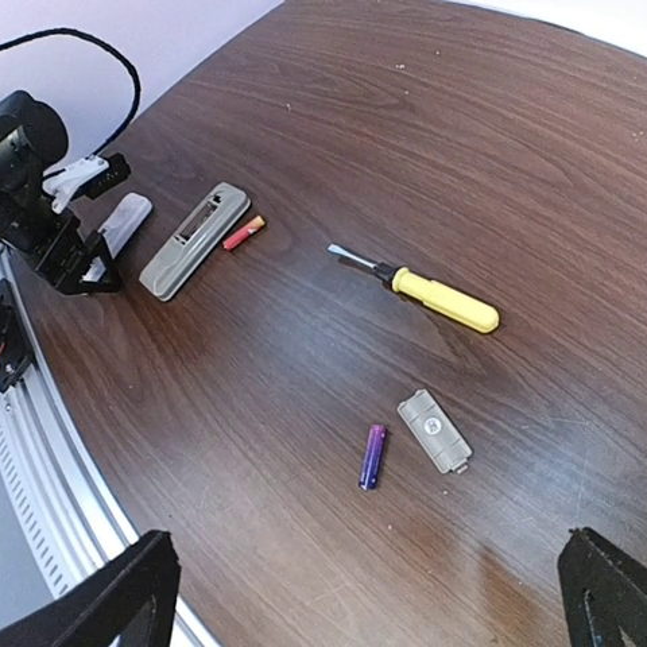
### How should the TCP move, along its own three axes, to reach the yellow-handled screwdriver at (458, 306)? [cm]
6.5 cm right; 3.0 cm down; 22.9 cm forward

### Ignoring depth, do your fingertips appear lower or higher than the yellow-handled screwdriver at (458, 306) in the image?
lower

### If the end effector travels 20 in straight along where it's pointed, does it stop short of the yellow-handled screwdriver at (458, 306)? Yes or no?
no

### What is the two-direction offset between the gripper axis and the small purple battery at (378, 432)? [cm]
0.8 cm right; 10.0 cm down

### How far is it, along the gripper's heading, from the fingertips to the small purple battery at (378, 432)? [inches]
roughly 7.1 in

